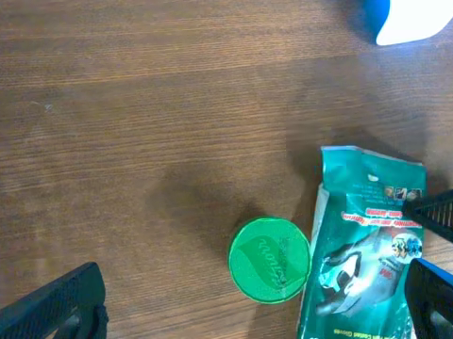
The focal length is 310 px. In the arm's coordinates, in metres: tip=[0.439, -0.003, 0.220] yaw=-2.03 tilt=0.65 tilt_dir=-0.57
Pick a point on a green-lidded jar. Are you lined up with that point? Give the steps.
Green-lidded jar: pixel (269, 254)
Going straight down, the gripper lands at: (239, 248)
Gap right in the picture ≈ 0.024 m
Gap up in the picture ≈ -0.005 m
Picture right, in the arm's axes = (cos(yaw), sin(yaw)) = (cos(-2.03), sin(-2.03)) = (-0.443, -0.896)
Picture up, in the arm's axes = (-sin(yaw), cos(yaw)) = (0.896, -0.443)
Move = gap right · picture right + gap up · picture up = 0.024 · (-0.443, -0.896) + (-0.005) · (0.896, -0.443) = (-0.015, -0.019) m
New position = tip + move = (0.439, -0.003) + (-0.015, -0.019) = (0.424, -0.022) m
Length of the move = √((-0.015)² + (-0.019)²) = 0.024 m
Lined up (within 0.02 m)? 0.024 ≥ 0.02, so no
